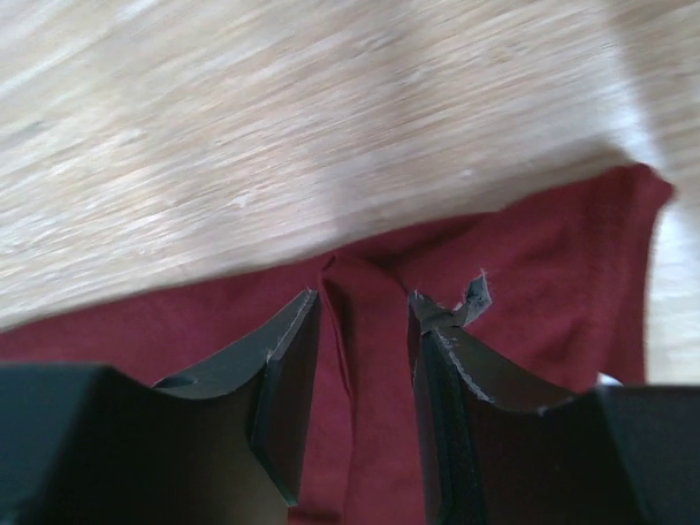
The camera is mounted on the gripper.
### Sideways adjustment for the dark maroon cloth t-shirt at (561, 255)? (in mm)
right 73mm

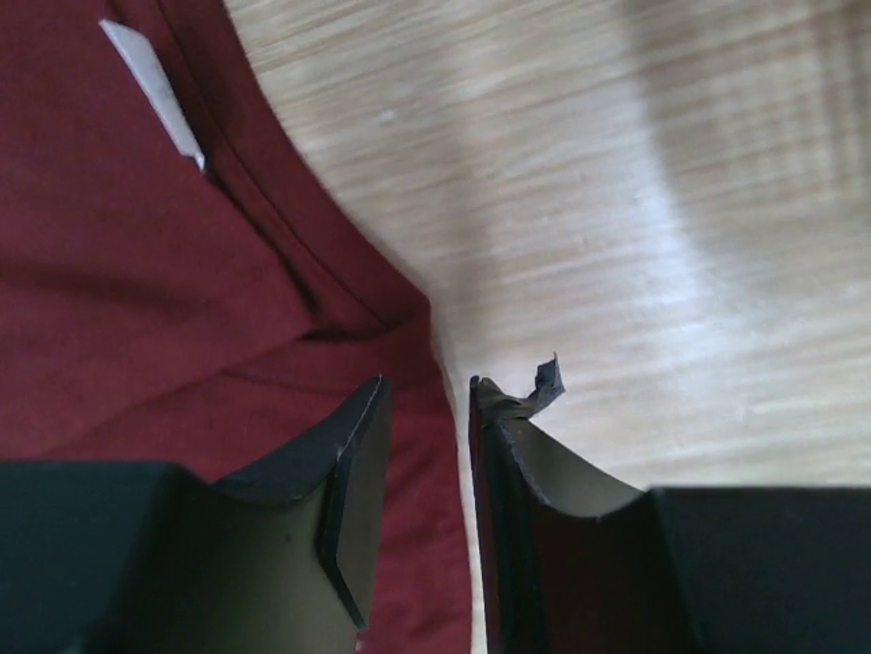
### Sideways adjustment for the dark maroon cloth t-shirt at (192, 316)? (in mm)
left 76mm

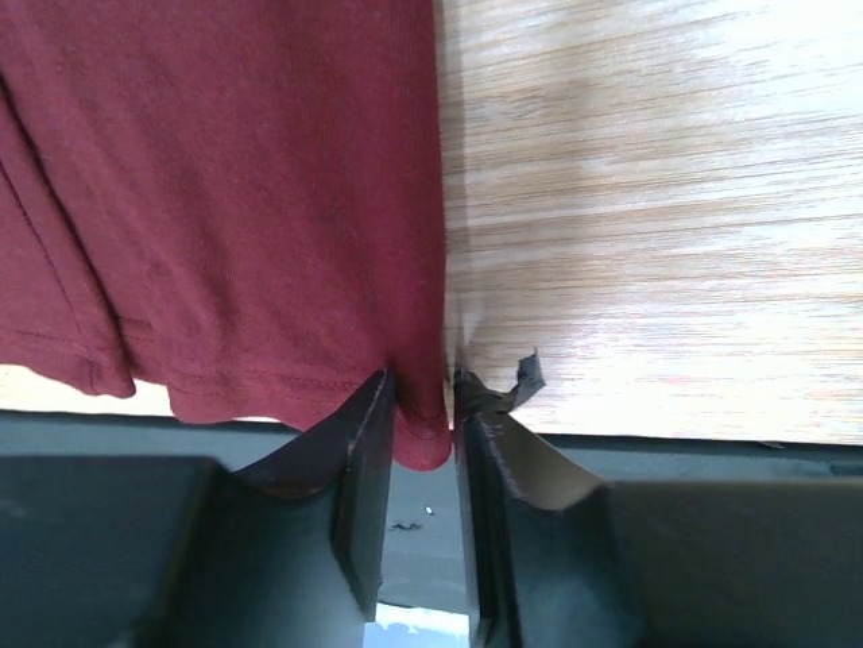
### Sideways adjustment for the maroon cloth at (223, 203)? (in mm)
left 52mm

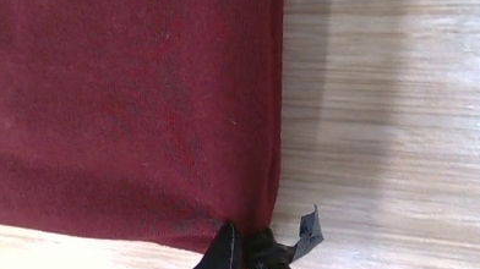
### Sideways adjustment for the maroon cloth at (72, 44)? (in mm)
left 48mm

